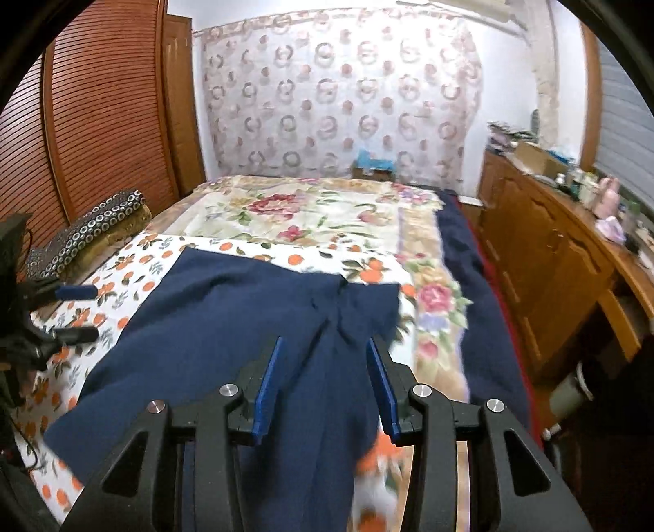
<question>Estimate depth: the point at 440,169. Roughly is fine.</question>
<answer>1.7 meters</answer>
<question>How far from the camera would you say the point at 367,246 is? Roughly is fine.</question>
<answer>0.8 meters</answer>
<question>If you measured from the camera, would the point at 471,240 or the point at 211,74 be closer?</question>
<answer>The point at 471,240</answer>
<question>Which of the point at 238,131 or the point at 141,168 is the shorter distance from the camera?</question>
<answer>The point at 141,168</answer>
<question>what's the real distance the point at 211,74 to the point at 352,155
Roughly is fine.</question>
<answer>1.4 meters</answer>
<question>Give me the direct distance from the point at 141,168 to the point at 367,246. Roughly is fine.</question>
<answer>1.1 meters</answer>
<question>Give the depth of the point at 352,155 relative to the camera. Roughly is fine.</question>
<answer>1.8 meters</answer>
